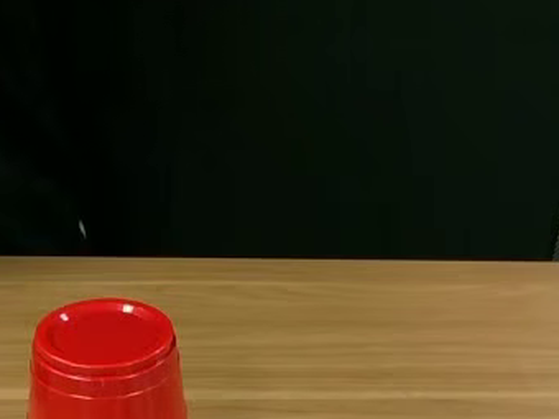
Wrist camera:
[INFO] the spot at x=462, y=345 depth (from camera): 20.4 inches
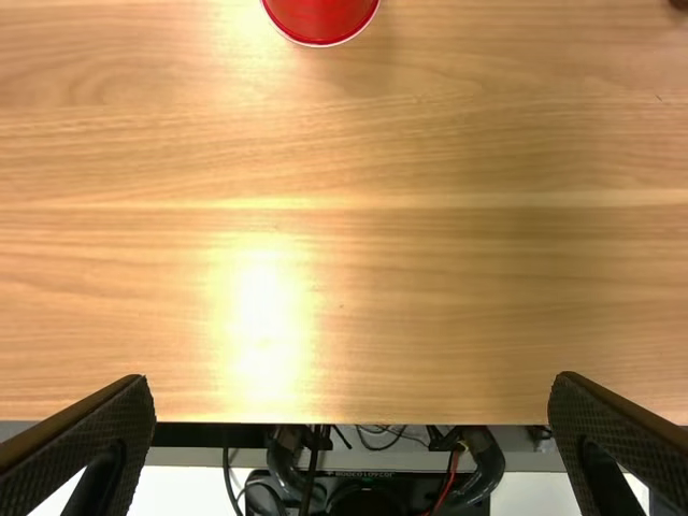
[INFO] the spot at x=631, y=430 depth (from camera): 2.5 inches
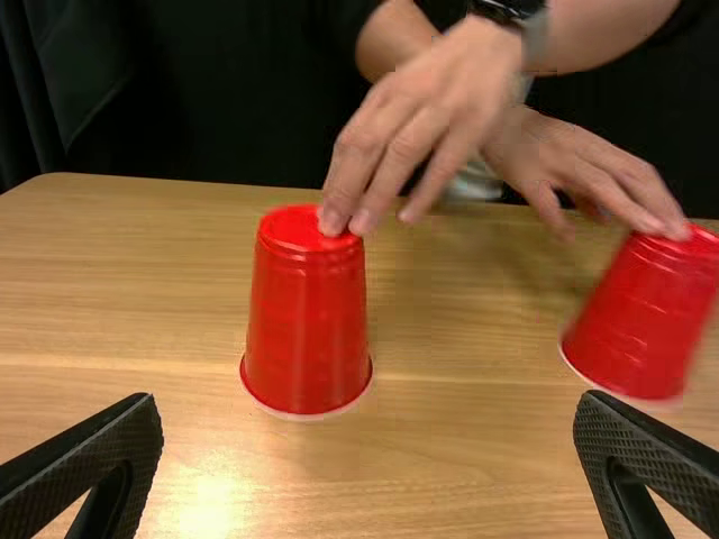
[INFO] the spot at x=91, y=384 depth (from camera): 11.2 inches
